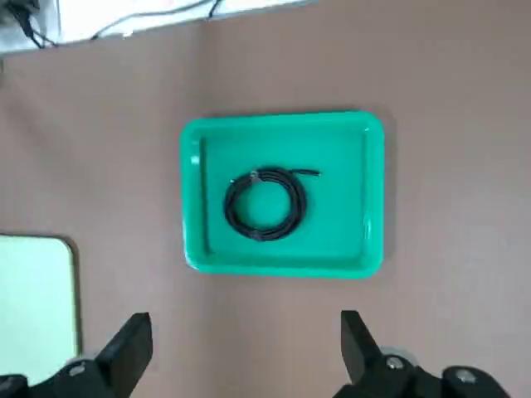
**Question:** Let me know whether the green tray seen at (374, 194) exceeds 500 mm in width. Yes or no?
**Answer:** No

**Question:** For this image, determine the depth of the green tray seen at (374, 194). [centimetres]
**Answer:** It's 50.9 cm away.

